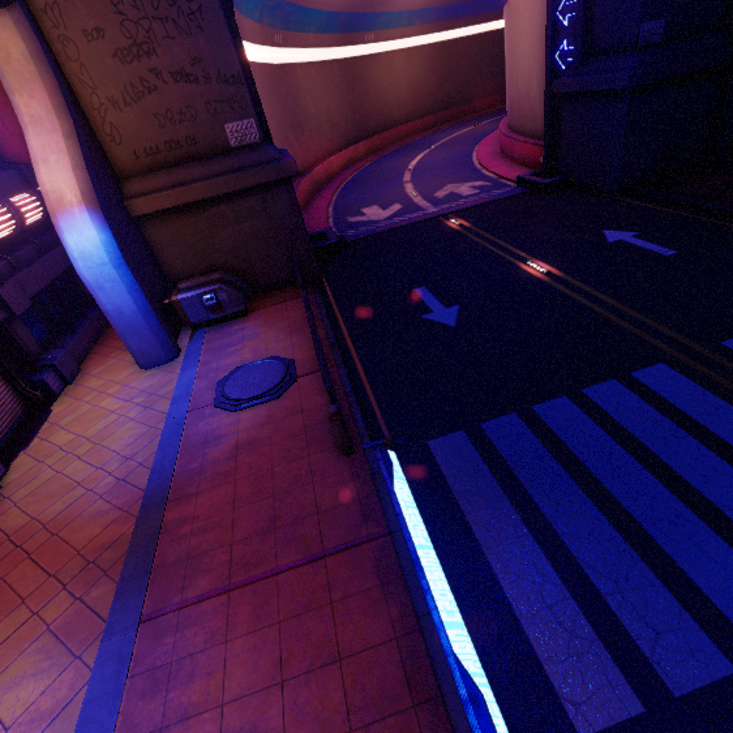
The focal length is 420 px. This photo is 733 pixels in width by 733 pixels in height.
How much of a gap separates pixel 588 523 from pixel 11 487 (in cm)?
1122

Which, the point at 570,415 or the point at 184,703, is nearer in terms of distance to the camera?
the point at 184,703

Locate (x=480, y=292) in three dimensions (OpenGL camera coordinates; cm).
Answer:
(340, 215, -1225)

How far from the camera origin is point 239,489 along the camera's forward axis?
753cm

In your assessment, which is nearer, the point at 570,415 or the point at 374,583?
the point at 374,583

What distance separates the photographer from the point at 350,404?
349 inches

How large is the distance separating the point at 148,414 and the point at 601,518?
985 centimetres

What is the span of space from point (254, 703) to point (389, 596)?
1.88 meters

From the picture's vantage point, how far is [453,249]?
1563cm

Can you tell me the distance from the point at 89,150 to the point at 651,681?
1588 centimetres

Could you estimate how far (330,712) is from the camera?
4.41 meters

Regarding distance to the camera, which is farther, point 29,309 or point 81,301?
point 81,301

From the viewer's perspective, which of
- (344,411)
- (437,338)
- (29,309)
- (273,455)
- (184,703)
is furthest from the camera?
(29,309)

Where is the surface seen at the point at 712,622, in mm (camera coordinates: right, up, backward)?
(3874, -2868, -4377)

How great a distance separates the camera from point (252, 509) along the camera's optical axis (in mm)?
7078

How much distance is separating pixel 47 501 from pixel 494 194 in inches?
804

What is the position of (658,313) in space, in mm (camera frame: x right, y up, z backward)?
(6784, 1212, -9415)

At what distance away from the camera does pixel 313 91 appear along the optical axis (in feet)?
109

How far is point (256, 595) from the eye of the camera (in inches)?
227

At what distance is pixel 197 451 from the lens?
8.71m

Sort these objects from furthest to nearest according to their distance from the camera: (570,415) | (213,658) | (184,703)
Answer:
(570,415), (213,658), (184,703)

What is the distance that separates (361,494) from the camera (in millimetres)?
6786

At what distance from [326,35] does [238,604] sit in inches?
1592
